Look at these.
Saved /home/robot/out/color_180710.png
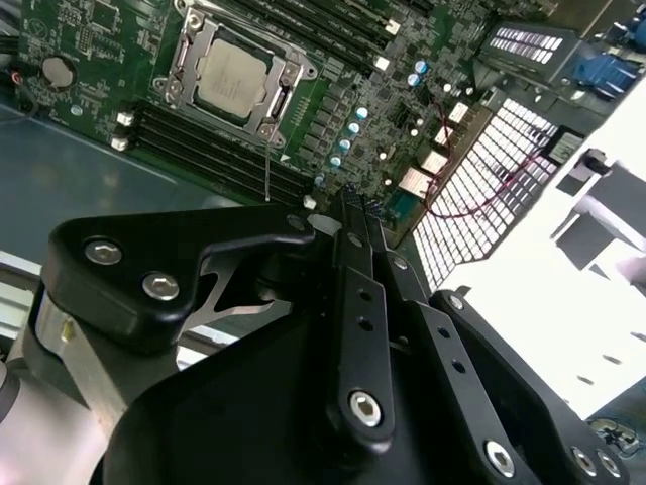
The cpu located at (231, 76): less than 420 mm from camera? yep
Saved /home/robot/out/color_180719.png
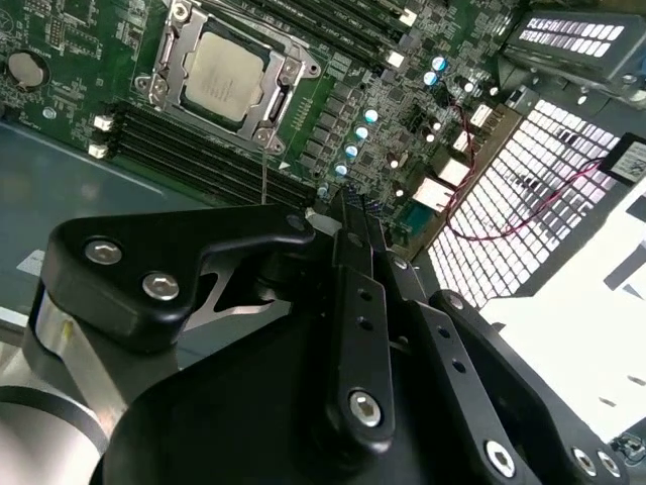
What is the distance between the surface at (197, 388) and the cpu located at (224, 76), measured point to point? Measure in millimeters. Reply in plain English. About 221 mm apart.
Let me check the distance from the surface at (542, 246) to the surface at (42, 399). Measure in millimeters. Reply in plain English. They're about 348 mm apart.
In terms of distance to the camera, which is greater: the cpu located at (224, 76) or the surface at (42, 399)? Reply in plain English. My answer is the surface at (42, 399).
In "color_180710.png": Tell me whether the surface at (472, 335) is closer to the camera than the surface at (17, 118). yep
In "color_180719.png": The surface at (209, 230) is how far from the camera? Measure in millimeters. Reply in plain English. Roughly 94 mm from the viewpoint.
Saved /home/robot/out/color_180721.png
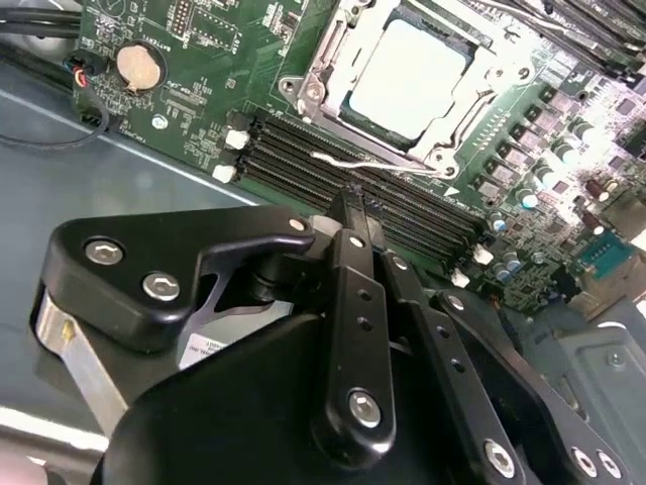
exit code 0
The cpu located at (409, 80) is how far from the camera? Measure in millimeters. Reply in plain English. Maybe 171 mm.
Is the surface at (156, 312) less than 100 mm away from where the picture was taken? yep
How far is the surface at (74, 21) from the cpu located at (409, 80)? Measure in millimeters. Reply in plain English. That's roughly 147 mm.
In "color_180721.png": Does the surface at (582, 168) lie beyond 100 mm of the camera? yep
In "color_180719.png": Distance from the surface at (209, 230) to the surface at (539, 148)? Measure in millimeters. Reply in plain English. The distance is about 177 mm.
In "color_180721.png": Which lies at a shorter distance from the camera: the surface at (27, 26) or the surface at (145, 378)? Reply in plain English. Pretty sure it's the surface at (145, 378).
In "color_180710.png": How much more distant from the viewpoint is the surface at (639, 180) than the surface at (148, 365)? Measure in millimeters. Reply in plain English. 227 mm behind.
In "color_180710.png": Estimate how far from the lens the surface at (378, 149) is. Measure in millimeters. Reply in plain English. It's roughly 304 mm from the lens.
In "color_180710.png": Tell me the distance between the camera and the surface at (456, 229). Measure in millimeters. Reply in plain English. The camera is 241 mm from the surface at (456, 229).
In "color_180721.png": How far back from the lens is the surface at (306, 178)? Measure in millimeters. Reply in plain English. The camera is 207 mm from the surface at (306, 178).
